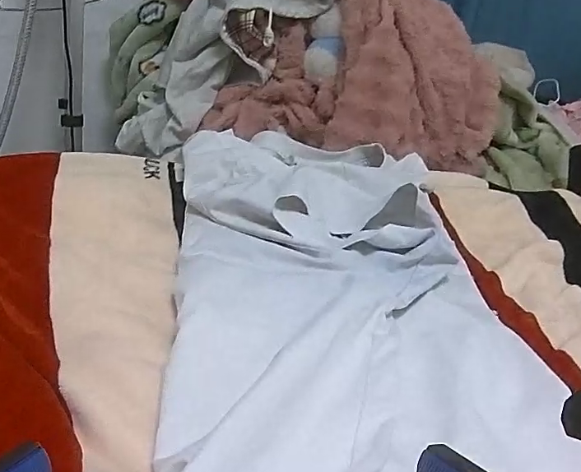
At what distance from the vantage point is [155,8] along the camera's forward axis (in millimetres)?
1354

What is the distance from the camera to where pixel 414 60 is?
1.202 m

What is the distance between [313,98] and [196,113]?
24.4cm

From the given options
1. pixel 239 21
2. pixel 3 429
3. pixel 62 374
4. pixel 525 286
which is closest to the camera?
pixel 3 429

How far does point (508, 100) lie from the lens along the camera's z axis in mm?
1418

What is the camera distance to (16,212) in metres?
0.498

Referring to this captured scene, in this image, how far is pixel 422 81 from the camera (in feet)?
3.974

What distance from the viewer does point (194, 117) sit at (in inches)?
49.27

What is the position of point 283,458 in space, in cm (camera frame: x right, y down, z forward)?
(-0.2, 11.1, 29.3)

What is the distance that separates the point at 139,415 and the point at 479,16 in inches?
70.54

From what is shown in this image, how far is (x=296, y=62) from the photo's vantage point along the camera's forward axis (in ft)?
4.115

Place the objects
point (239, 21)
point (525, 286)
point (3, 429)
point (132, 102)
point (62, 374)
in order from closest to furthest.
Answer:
point (3, 429) < point (62, 374) < point (525, 286) < point (239, 21) < point (132, 102)

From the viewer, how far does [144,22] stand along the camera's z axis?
136.8cm

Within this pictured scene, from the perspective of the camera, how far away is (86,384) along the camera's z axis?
0.329 metres

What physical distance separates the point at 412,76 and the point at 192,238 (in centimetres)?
84.6

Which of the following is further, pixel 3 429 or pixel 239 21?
pixel 239 21

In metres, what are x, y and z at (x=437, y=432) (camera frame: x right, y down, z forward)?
(0.085, 0.110, 0.328)

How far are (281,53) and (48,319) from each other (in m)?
0.974

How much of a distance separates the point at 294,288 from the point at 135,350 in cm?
12.9

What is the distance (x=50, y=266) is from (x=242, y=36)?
2.856ft

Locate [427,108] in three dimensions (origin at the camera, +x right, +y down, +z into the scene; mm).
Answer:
(286, -269, 1234)

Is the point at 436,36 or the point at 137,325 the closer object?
the point at 137,325

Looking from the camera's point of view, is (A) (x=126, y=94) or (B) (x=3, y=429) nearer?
(B) (x=3, y=429)
